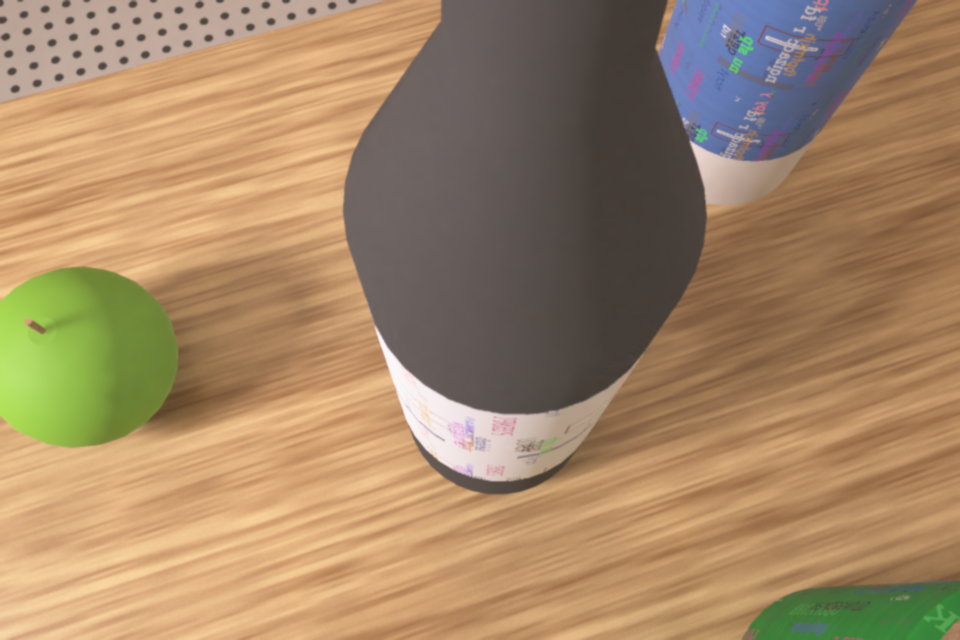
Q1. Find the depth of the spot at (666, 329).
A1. Approx. 0.362 metres

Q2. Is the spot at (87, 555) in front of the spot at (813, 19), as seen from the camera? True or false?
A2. False

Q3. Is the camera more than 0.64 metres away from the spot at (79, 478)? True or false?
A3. False

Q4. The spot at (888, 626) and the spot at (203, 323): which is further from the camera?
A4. The spot at (203, 323)

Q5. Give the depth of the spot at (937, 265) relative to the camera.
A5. Approx. 0.373 metres

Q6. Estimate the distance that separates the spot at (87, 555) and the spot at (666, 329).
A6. Approx. 0.254 metres

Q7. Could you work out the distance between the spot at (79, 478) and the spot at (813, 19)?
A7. Approx. 0.320 metres

